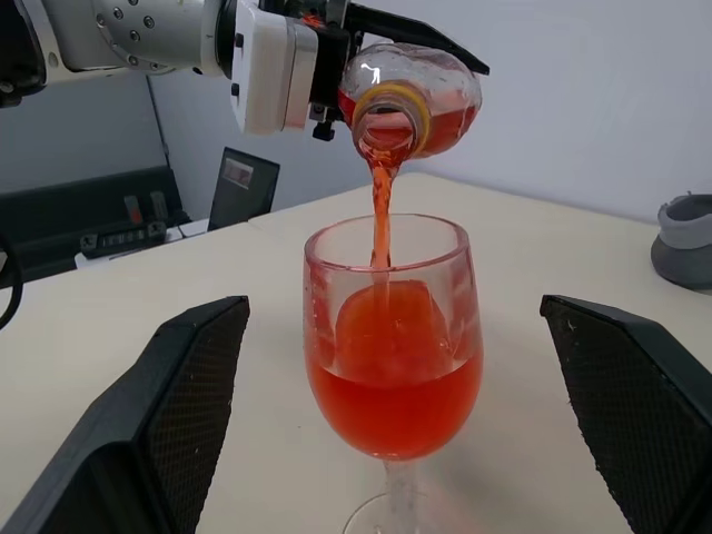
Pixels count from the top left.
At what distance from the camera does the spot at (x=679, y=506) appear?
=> 6.2 cm
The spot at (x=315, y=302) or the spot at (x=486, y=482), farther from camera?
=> The spot at (x=486, y=482)
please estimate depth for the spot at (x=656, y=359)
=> 6.7 cm
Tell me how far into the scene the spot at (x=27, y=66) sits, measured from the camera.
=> 22.3 cm
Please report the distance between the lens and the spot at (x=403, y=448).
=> 15.7 cm
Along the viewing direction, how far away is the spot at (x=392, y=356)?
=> 14.8 cm
